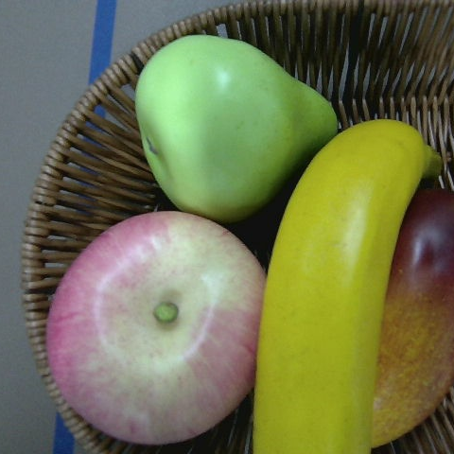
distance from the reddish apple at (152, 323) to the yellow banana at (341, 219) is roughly 7 centimetres
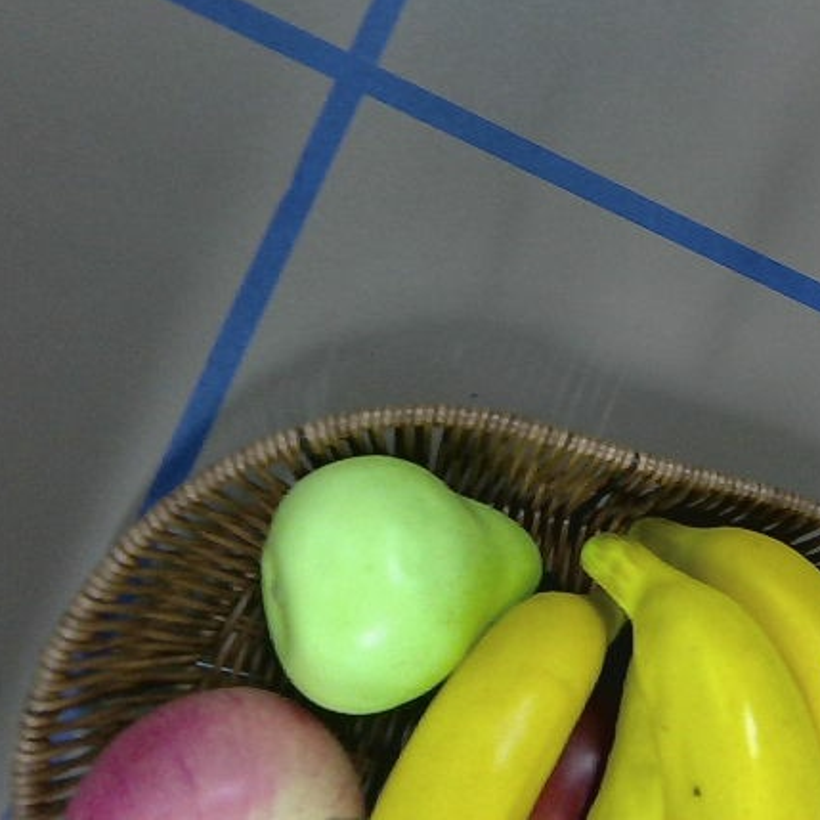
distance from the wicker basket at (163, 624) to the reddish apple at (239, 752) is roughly 6 centimetres
